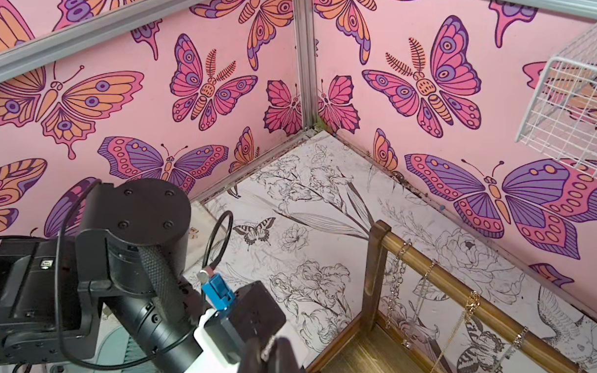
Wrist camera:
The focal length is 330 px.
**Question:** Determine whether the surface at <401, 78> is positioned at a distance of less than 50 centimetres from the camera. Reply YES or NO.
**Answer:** NO

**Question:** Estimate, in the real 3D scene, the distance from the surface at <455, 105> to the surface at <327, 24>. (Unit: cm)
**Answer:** 31.7 centimetres

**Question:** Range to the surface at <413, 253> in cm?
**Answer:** 35.1 centimetres

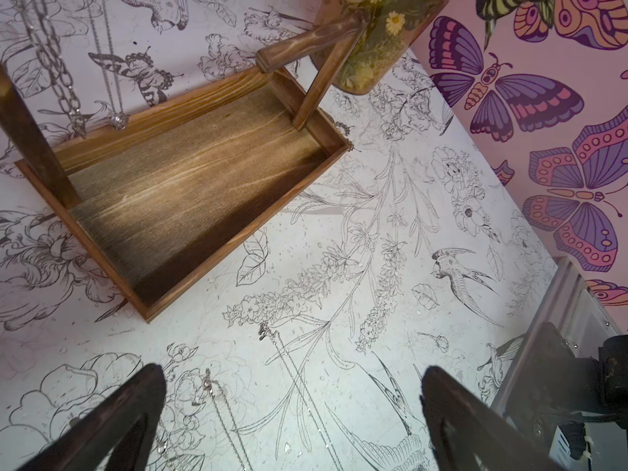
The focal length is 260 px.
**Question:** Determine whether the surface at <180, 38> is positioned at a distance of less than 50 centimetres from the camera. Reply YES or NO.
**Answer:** YES

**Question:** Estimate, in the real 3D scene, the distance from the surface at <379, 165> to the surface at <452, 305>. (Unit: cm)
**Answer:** 22.5 centimetres

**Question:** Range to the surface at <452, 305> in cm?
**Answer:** 40.6 centimetres

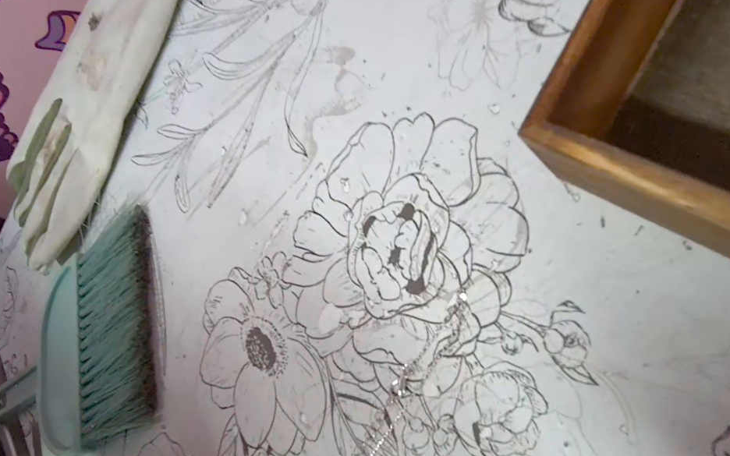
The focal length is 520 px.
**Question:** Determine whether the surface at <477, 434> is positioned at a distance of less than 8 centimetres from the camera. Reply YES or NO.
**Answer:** NO

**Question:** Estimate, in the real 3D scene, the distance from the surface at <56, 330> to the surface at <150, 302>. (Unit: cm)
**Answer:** 9.6 centimetres

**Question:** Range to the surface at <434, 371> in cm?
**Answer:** 18.5 centimetres

